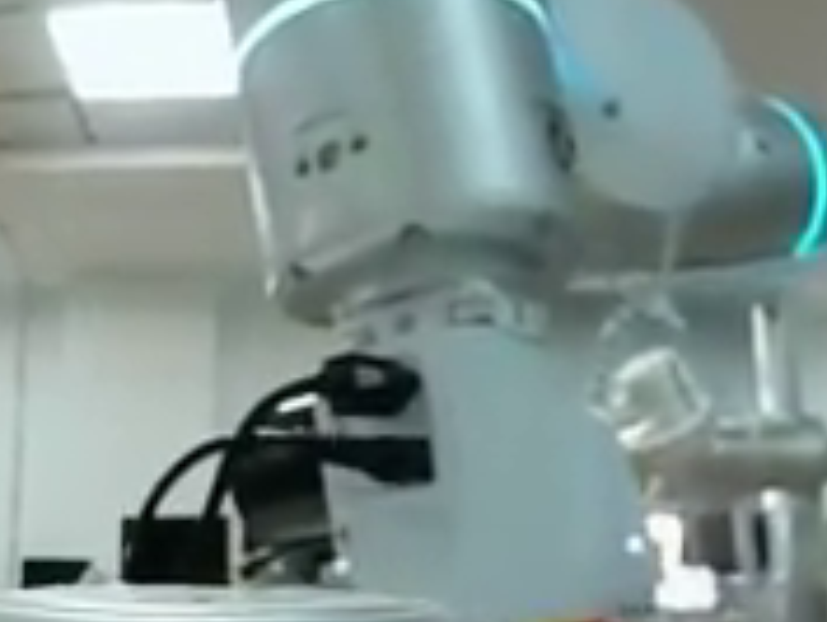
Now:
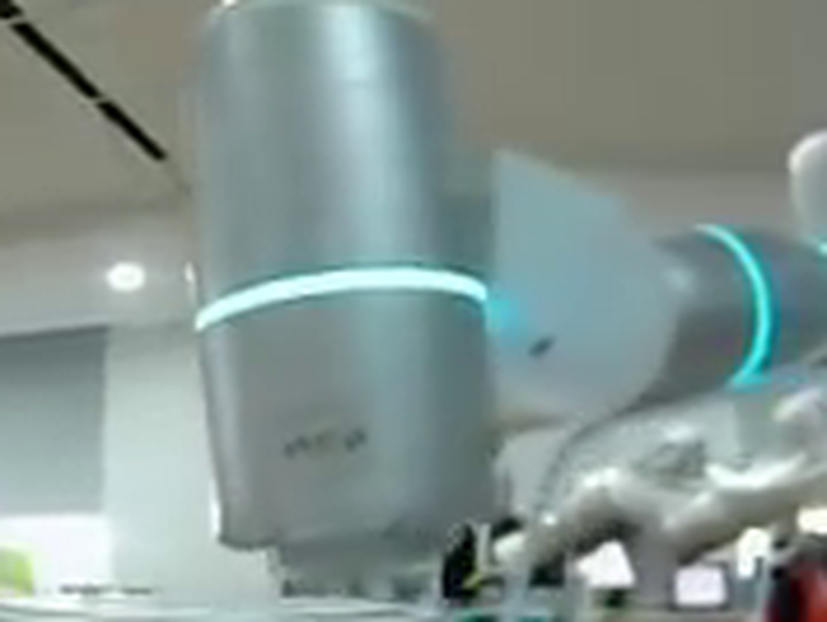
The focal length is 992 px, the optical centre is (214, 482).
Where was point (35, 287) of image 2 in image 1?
out of view
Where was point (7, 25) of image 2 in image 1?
out of view
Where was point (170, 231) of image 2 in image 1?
out of view
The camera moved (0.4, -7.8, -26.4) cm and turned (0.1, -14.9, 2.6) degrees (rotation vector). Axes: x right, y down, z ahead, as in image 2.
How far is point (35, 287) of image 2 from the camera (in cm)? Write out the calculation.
Same point in image 1: out of view, so can't triangulate
Depth ≈ 514.7 cm
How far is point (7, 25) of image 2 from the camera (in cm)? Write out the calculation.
Same point in image 1: out of view, so can't triangulate
Depth ≈ 274.7 cm
